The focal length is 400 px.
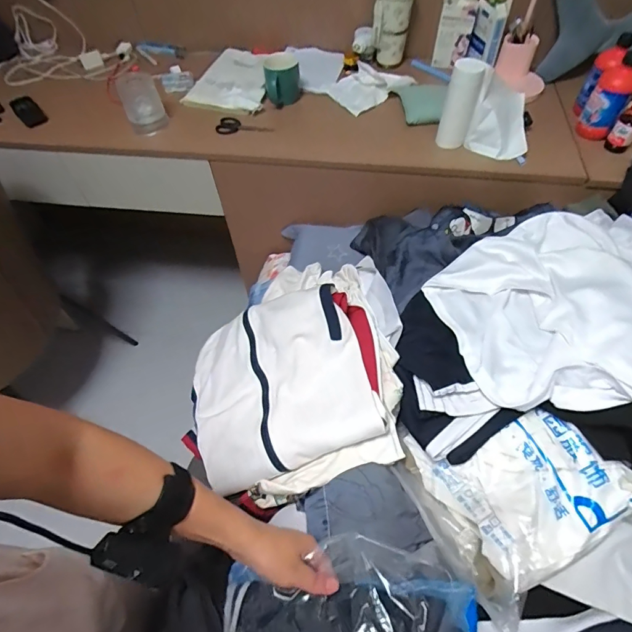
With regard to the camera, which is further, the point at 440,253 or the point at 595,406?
the point at 440,253

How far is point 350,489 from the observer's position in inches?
21.21

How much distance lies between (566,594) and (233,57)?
133.0 cm

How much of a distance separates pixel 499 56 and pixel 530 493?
3.347ft

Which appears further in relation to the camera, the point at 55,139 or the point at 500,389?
the point at 55,139

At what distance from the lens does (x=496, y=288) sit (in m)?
0.685

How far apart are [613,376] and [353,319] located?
36.9 cm

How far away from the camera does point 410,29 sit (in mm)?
1086

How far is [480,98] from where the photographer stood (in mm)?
808

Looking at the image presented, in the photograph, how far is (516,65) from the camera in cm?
101.0

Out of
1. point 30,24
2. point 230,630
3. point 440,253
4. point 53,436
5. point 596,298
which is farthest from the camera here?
point 30,24

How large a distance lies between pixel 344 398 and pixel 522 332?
11.51 inches

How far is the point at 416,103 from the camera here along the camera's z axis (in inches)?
37.03

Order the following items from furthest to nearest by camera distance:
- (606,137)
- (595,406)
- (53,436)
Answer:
(606,137) > (595,406) > (53,436)

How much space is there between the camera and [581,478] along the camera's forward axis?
51.0 centimetres

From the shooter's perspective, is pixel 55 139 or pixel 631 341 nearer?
pixel 631 341

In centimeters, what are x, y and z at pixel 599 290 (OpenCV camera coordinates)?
(43.8, -4.0, 62.0)

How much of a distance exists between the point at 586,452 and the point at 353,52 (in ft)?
3.524

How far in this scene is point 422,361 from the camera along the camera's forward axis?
62.5cm

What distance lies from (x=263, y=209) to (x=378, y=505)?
0.763 meters

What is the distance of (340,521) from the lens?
528mm

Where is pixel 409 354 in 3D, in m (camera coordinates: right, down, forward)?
(0.151, 0.062, 0.648)

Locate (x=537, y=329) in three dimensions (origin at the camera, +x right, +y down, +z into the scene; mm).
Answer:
(339, 21, 614)
